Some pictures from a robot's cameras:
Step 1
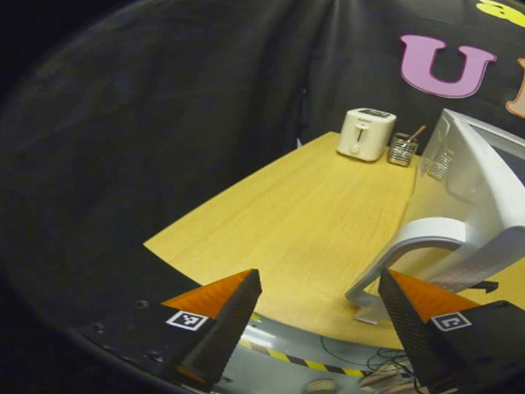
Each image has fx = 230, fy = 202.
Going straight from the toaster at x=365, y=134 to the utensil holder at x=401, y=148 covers 15.0 centimetres.
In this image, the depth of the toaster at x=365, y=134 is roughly 53.3 centimetres.
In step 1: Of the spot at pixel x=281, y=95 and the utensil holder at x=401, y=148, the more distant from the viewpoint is the spot at pixel x=281, y=95.
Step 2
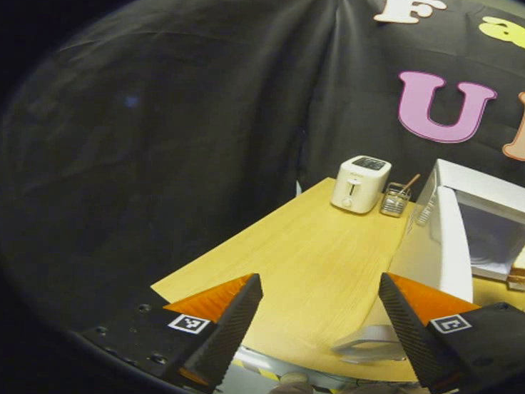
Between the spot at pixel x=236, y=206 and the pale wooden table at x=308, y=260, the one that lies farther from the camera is the spot at pixel x=236, y=206.
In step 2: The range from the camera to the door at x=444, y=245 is 16.2 centimetres.
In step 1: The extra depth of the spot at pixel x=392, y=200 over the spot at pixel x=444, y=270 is 32.9 centimetres.
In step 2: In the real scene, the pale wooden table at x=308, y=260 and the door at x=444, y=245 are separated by 31.6 centimetres, point to point.
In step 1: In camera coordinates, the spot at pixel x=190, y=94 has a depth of 49.0 centimetres.
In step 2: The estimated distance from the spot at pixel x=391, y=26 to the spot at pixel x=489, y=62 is 35.7 centimetres.
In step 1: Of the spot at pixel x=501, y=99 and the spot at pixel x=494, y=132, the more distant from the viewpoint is the spot at pixel x=501, y=99.
